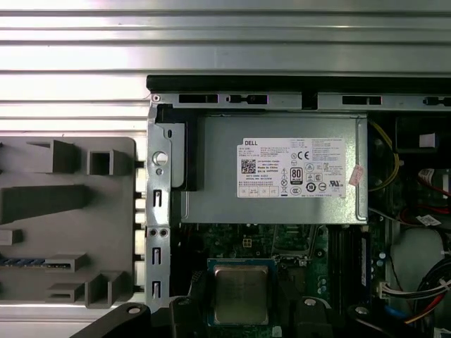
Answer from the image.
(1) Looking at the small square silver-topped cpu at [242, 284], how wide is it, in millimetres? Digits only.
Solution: 28
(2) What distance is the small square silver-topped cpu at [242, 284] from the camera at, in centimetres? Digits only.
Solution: 14.9
